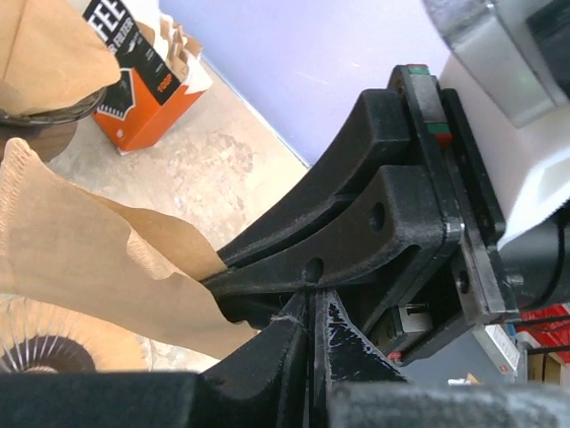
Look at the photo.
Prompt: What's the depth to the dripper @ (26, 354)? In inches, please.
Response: About 11.6 inches

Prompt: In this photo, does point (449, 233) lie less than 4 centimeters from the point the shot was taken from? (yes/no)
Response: No

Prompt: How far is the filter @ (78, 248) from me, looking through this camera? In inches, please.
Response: About 5.8 inches

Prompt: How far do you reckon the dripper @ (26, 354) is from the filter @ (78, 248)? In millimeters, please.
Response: About 193 millimeters

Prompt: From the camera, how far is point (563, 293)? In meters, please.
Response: About 0.136 meters

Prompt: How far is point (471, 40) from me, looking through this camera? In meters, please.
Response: About 0.068 meters

